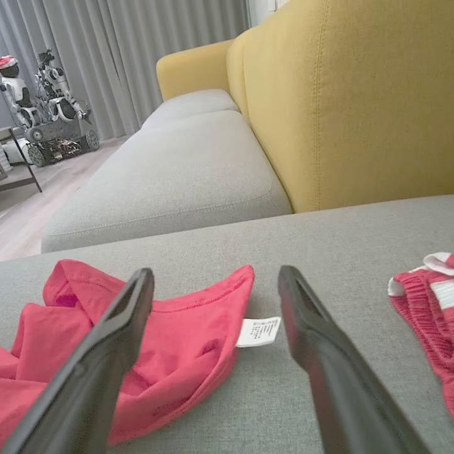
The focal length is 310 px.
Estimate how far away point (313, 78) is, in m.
0.48
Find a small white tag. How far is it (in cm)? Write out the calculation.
Position in the image: (260, 328)
Opposite edges: (240, 333), (276, 331)
Size in pixels = sqrt((276 - 240)**2 + (333 - 331)**2) = 36 px
Actual size ~ 2.8 cm
Depth = focal length * actual size / size in pixels = 310 * 2.8 / 36 = 24.1 cm
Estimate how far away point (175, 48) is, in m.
3.22
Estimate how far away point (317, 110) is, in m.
0.49
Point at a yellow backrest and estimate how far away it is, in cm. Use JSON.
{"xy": [360, 81], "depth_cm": 45.2}
